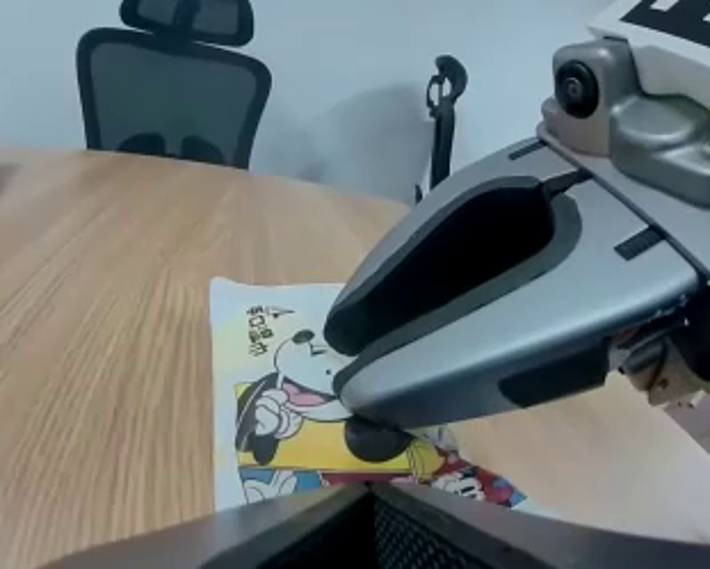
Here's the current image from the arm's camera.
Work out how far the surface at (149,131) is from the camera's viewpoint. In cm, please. 79.3 cm.
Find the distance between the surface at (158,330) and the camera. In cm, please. 17.6 cm.
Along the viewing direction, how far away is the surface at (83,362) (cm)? 13.9 cm.
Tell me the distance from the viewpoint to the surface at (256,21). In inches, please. 44.7 in.
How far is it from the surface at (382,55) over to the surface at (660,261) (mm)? 1588 mm.
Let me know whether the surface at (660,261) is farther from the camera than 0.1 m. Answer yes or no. No.
